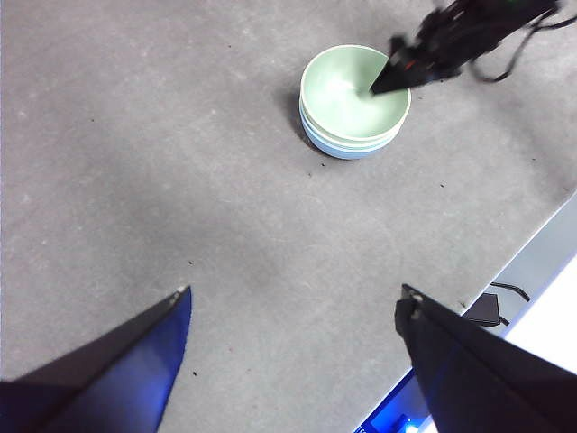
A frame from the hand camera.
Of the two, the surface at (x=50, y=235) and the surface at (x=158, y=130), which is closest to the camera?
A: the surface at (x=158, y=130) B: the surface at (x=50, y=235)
B
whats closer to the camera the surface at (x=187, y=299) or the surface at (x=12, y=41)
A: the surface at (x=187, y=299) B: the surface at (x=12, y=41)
A
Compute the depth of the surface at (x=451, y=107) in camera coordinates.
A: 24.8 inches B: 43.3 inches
A
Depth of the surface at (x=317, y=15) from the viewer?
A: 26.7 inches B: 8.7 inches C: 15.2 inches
A
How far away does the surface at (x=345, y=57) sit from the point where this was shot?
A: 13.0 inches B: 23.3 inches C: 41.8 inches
B
